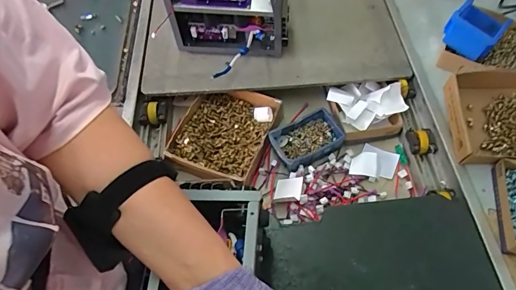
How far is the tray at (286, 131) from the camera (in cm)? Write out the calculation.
Edge pixels: (276, 154), (339, 126)
Physical size ≈ 14.7 cm
Size in pixels = √((339 - 276)² + (154 - 126)²) = 69 px
Focal length ≈ 370 px
Distance from the camera = focal length · physical size / size in pixels = 370 · 14.7 / 69 = 78.8 cm
